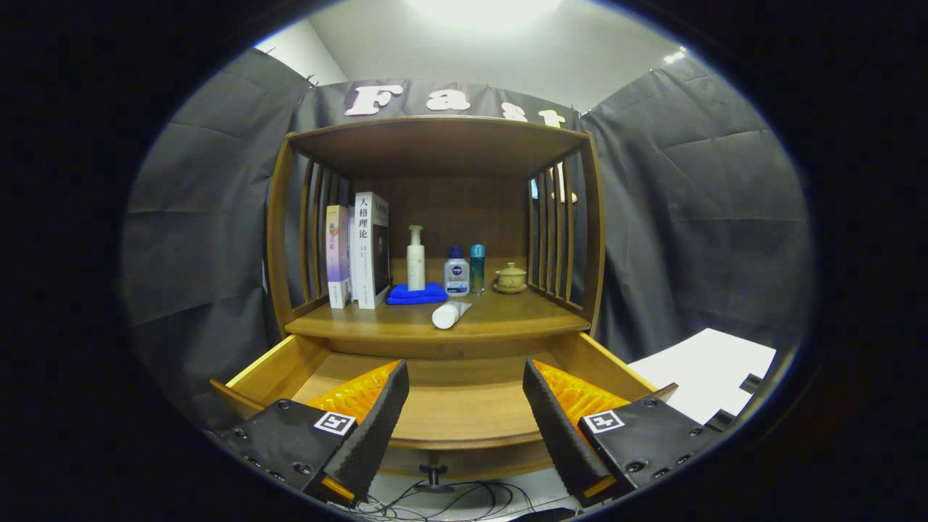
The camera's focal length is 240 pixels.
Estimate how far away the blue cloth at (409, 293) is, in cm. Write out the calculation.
Physical size ≈ 12.6 cm
Edge pixels: (389, 295), (445, 291)
Size in the image = √((445 − 389)² + (295 − 291)²) = 56 px
Depth = focal length × physical size ÷ size in the image = 240 × 12.6 ÷ 56 = 54.0 cm
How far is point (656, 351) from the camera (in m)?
0.819
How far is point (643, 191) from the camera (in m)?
0.902
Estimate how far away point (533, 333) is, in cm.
34.6
